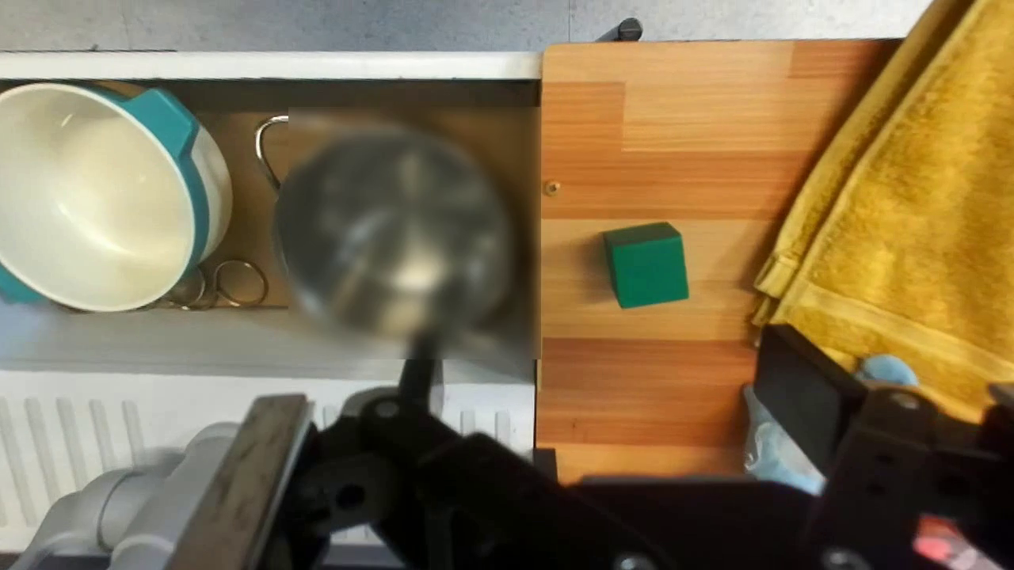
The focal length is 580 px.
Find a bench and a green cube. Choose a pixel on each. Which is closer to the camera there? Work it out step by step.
Bench: at (673, 381), depth ≈ 29.1 cm
Green cube: at (648, 267), depth ≈ 24.7 cm
Comparison: 24.7 < 29.1
Closer: green cube
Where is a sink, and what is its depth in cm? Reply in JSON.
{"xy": [270, 65], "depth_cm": 27.0}
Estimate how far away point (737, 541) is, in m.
0.08
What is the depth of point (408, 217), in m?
0.33
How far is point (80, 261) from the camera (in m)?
0.35
